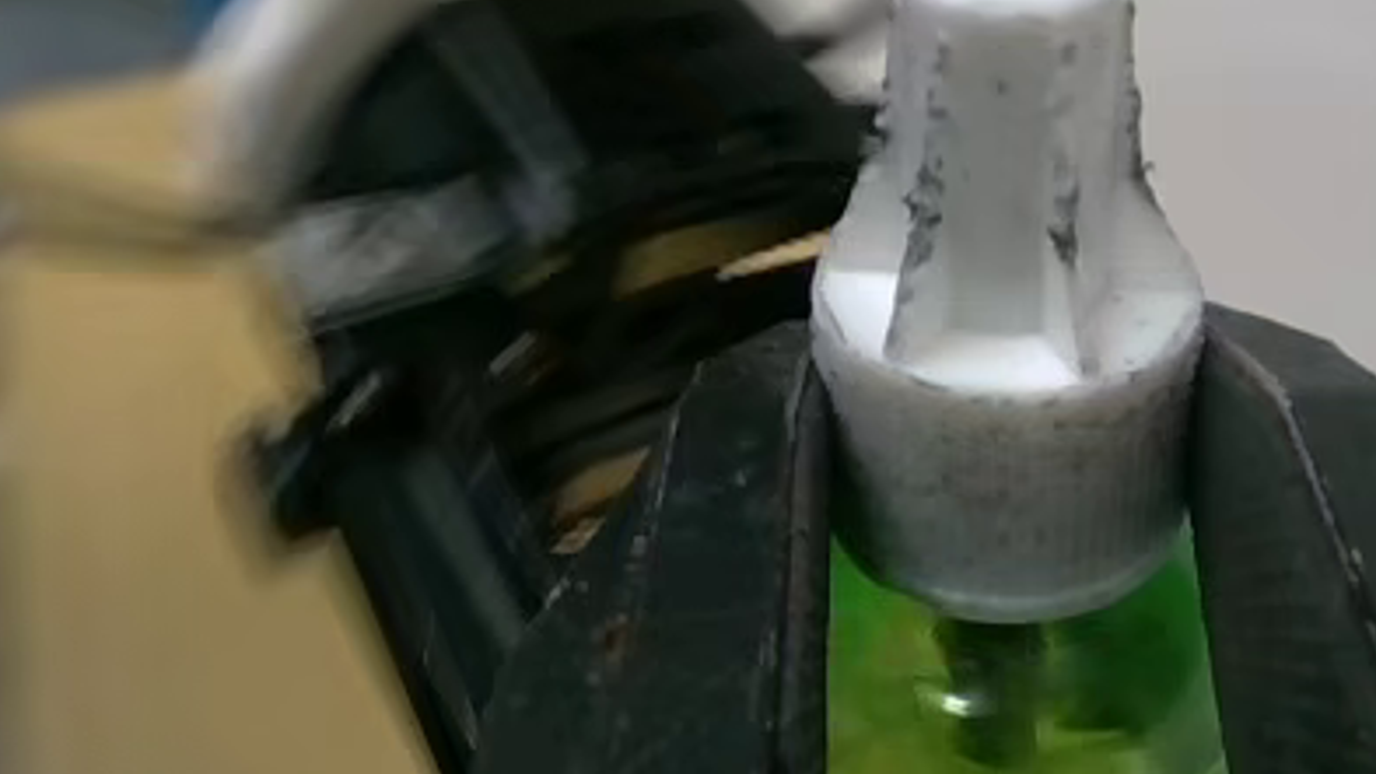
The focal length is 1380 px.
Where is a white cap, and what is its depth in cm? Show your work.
Pixel: (1006, 285)
Opposite edges: (817, 278), (1195, 278)
Size in the image = 1195 - 817 = 378 px
True size ~ 2.5 cm
Distance from the camera = focal length * true size / size in the image = 1380 * 2.5 / 378 = 9.1 cm
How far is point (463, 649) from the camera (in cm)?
12.7
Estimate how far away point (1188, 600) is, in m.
0.098
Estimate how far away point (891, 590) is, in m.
0.093
